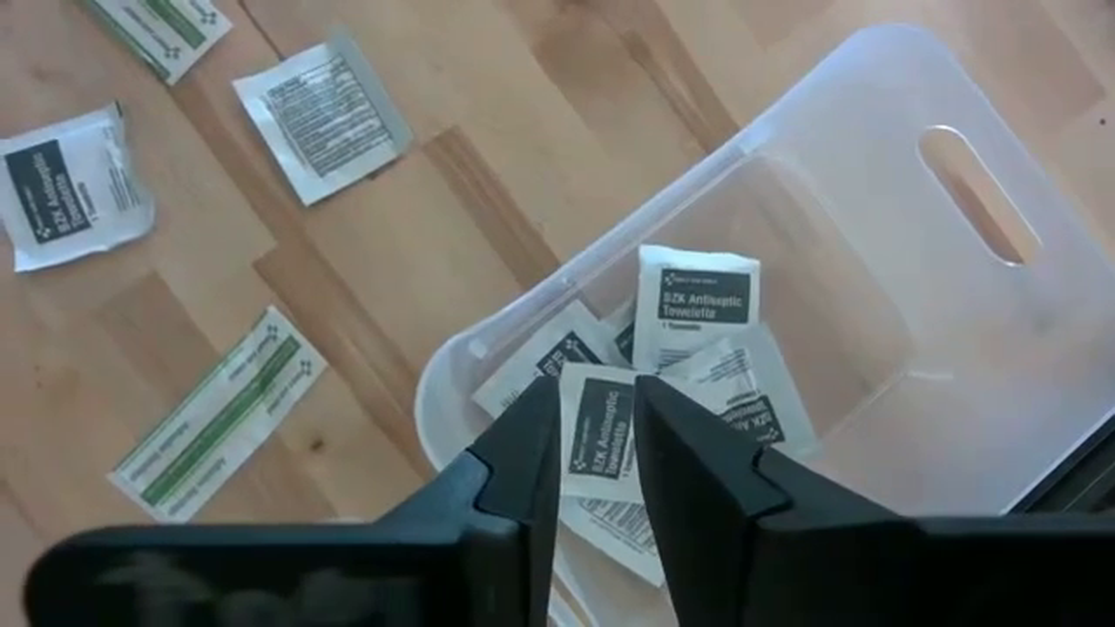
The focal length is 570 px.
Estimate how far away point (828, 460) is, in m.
0.24
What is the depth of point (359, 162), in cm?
22.9
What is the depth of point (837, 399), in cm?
24.5
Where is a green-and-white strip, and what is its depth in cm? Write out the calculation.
Pixel: (171, 472)
Opposite edges: (141, 504), (302, 338)
Size in pixels = sqrt((302 - 141)^2 + (504 - 338)^2) = 231 px
Actual size ≈ 8.6 cm
Distance = focal length * actual size / size in pixels = 570 * 8.6 / 231 = 21.2 cm
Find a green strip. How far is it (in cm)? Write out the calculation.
Pixel: (237, 410)
Opposite edges: (150, 502), (298, 343)
Size in pixels = sqrt((298 - 150)^2 + (502 - 343)^2) = 217 px
Actual size ≈ 8.1 cm
Distance = focal length * actual size / size in pixels = 570 * 8.1 / 217 = 21.3 cm
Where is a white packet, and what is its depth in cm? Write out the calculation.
Pixel: (75, 201)
Opposite edges: (48, 127), (90, 253)
Size in pixels = sqrt((90 - 48)^2 + (253 - 127)^2) = 133 px
Actual size ≈ 5.2 cm
Distance = focal length * actual size / size in pixels = 570 * 5.2 / 133 = 22.3 cm
